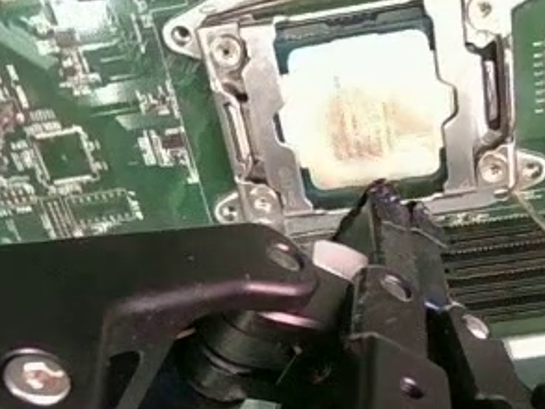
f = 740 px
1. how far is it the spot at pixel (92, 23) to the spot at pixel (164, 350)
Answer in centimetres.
~13.8 centimetres
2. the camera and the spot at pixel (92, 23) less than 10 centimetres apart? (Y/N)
N
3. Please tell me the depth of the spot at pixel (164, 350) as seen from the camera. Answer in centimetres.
~9.8 centimetres
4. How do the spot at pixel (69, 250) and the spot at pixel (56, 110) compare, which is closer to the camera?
The spot at pixel (69, 250)
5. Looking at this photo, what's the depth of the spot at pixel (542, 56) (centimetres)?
~20.4 centimetres
